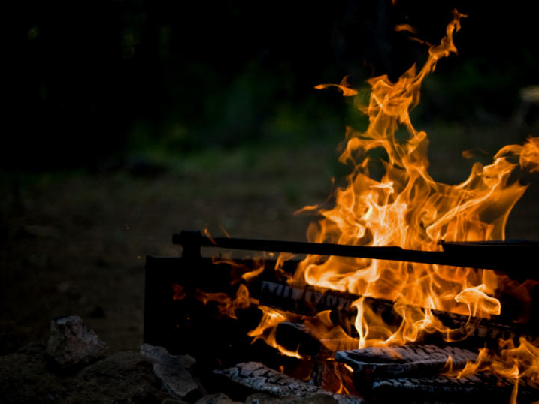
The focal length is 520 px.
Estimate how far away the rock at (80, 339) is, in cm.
261.9
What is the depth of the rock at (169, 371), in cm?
267.4
